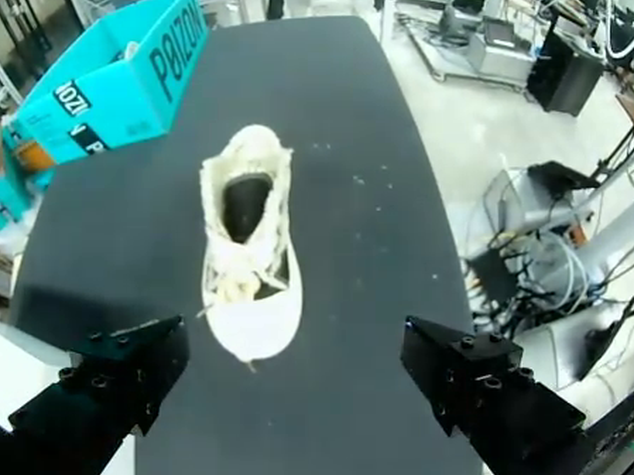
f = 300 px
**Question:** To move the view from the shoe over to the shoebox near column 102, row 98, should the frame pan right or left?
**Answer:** left

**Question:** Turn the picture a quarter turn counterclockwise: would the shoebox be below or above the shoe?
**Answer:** below

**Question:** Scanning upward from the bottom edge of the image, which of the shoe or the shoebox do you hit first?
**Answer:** the shoe

